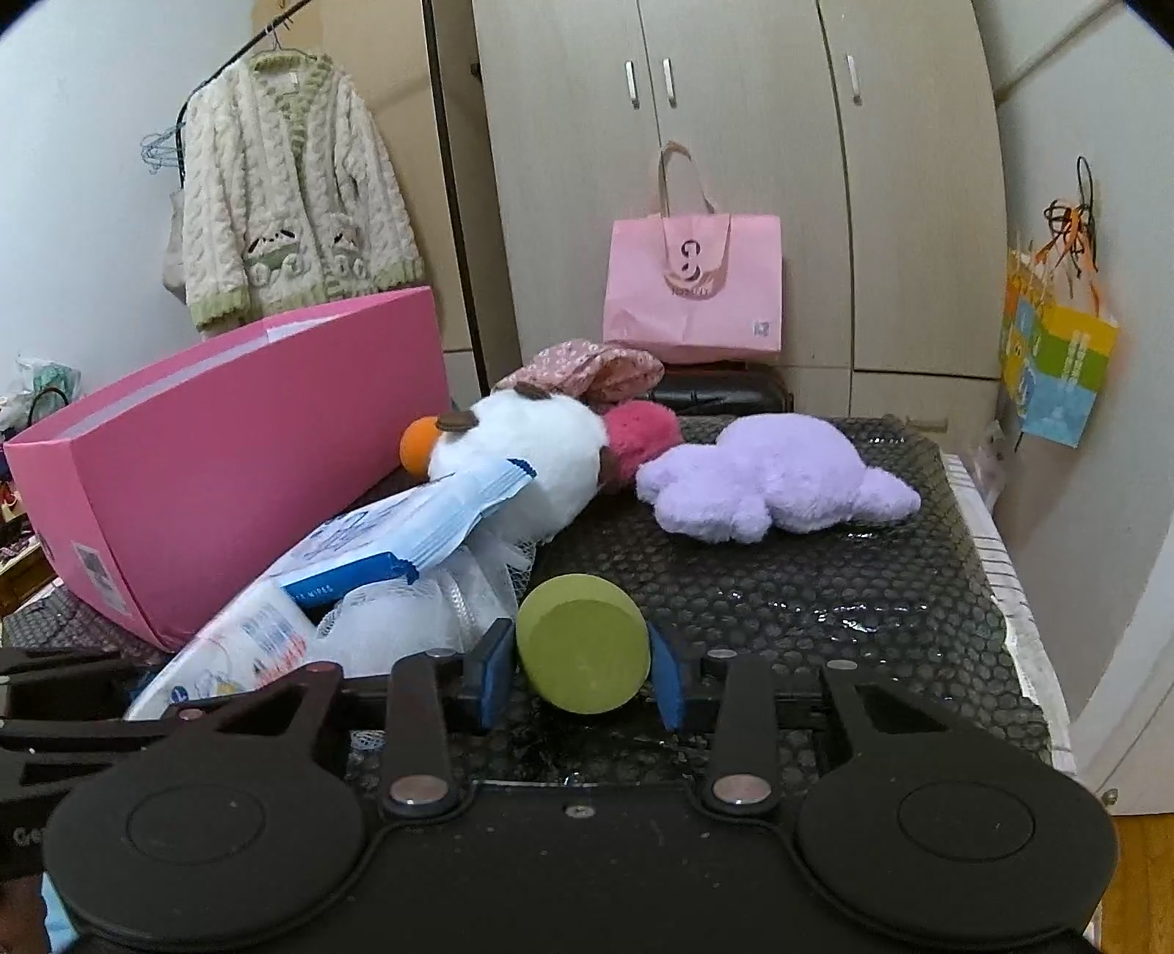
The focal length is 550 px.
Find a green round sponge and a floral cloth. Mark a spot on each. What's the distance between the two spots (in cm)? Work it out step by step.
Green round sponge: at (584, 646), depth ≈ 13.5 cm
Floral cloth: at (595, 368), depth ≈ 27.0 cm
Gap in the image plane ≈ 10.6 cm
Depth gap = 27.0 - 13.5 = 13.5 cm
Distance = √(gap in the image plane² + depth gap²) = √(10.6² + 13.5²) = 17.2 cm
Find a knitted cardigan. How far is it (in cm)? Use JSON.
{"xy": [287, 184], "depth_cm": 85.8}
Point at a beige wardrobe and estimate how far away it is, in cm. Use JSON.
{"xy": [734, 147], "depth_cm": 82.6}
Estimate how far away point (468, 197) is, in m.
1.161
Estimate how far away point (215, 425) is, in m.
0.213
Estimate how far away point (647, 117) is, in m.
0.841
